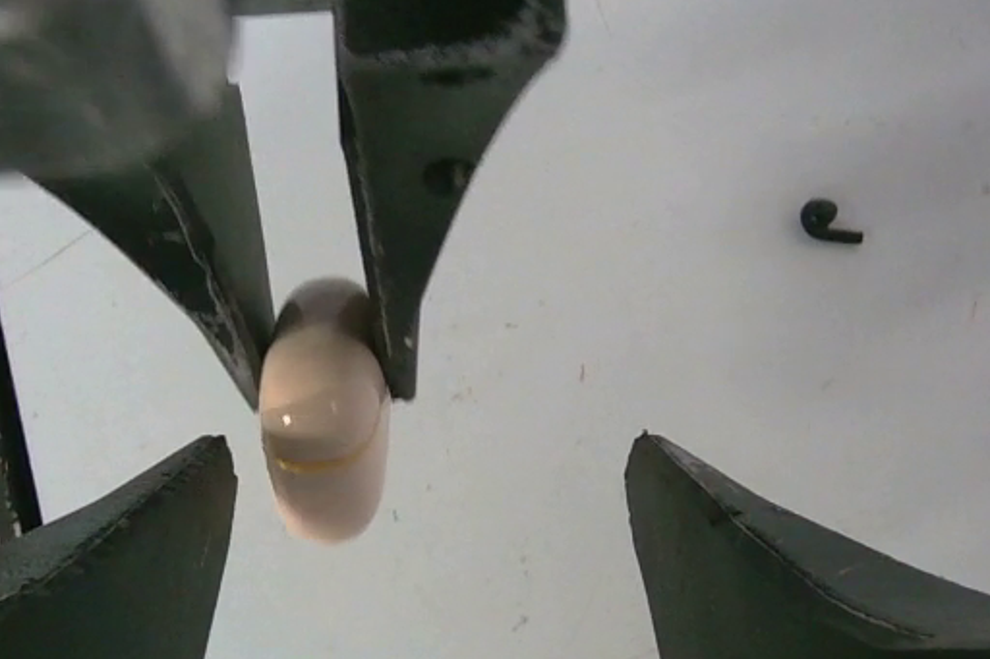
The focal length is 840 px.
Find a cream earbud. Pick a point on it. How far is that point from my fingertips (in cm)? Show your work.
Where the fingertips would meet: pixel (429, 453), depth ≈ 14.9 cm
Cream earbud: pixel (325, 397), depth ≈ 14.9 cm
Forward = object depth - fingertip depth = 14.9 - 14.9 = 0.0 cm
Right of the fingertips ≈ -1.9 cm
Down from the fingertips ≈ -1.0 cm
Total distance = sqrt(forward^2 + right^2 + down^2) = sqrt(0.0^2 + (-1.9)^2 + (-1.0)^2) = 2.1 cm
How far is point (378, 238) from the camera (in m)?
0.128
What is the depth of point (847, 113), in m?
0.393
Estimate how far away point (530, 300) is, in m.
0.374
